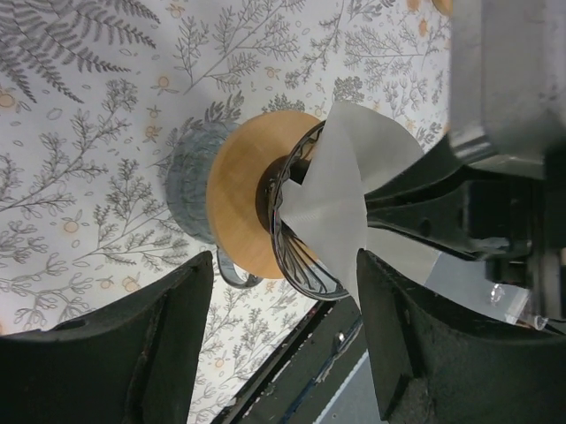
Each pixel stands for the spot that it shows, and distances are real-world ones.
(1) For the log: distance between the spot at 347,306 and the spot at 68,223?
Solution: About 0.343 meters, straight-line.
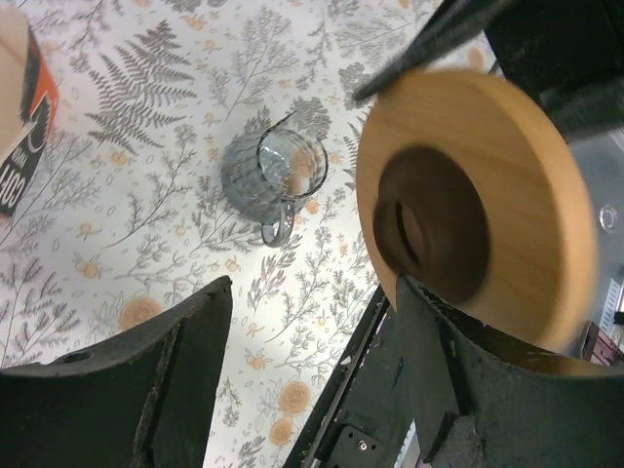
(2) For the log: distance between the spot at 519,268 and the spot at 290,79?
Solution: About 0.436 meters, straight-line.
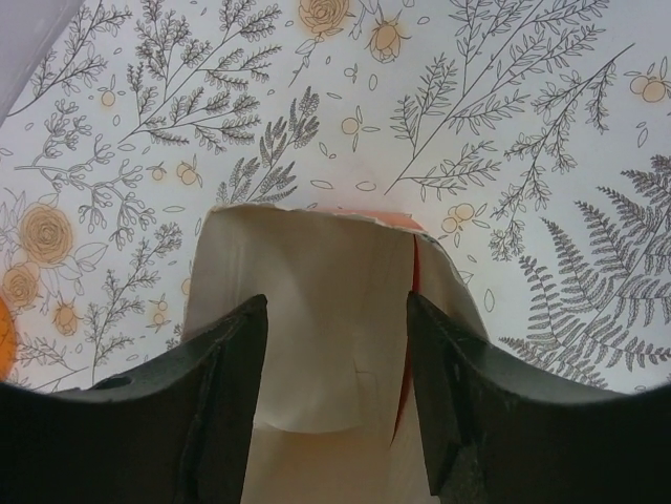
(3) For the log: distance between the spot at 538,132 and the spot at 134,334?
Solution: About 0.263 meters, straight-line.
